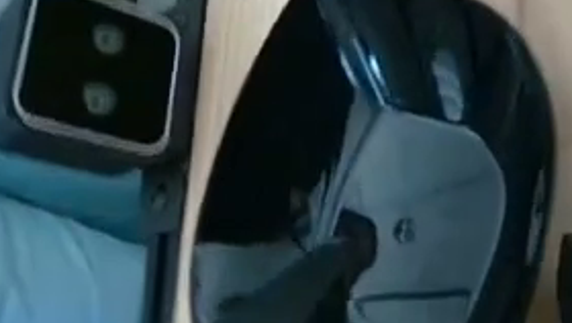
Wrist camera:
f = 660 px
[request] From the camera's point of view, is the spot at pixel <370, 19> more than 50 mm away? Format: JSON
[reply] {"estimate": true}
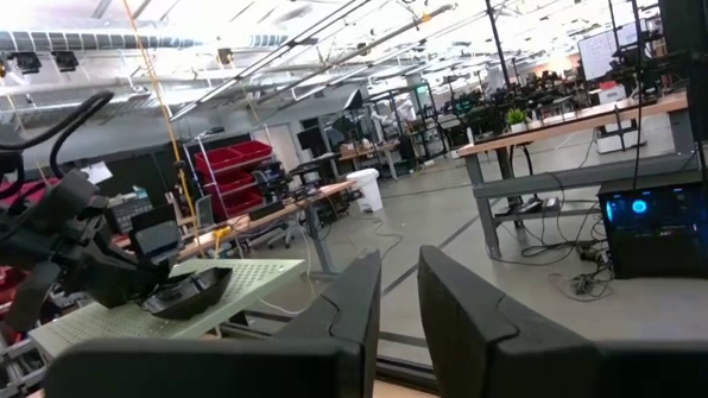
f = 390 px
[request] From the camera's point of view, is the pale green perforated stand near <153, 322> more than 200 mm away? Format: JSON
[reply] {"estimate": true}
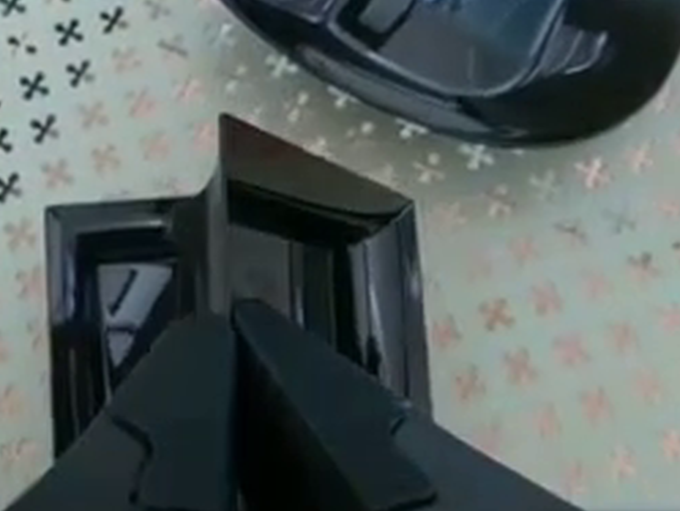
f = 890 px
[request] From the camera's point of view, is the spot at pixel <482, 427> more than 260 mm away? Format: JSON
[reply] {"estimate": false}
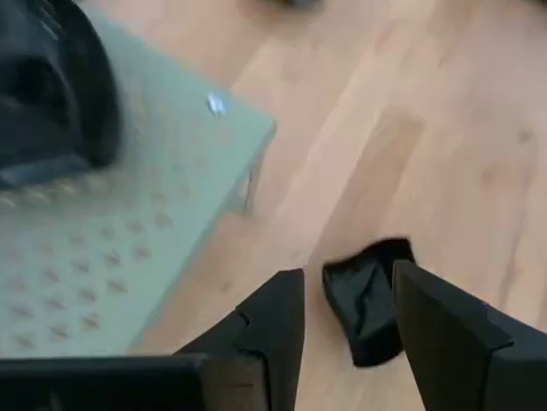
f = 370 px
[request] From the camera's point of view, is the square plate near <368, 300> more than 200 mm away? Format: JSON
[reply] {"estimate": true}
